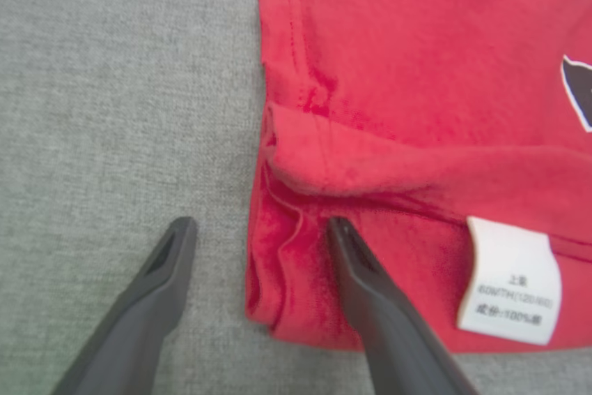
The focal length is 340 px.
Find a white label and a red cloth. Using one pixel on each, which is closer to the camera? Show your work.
White label: at (510, 308), depth: about 9.3 cm
Red cloth: at (435, 62), depth: about 13.2 cm
Comparison: 9.3 < 13.2
Answer: white label
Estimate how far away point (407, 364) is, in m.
0.064
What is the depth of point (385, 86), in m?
0.123
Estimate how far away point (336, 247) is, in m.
0.093
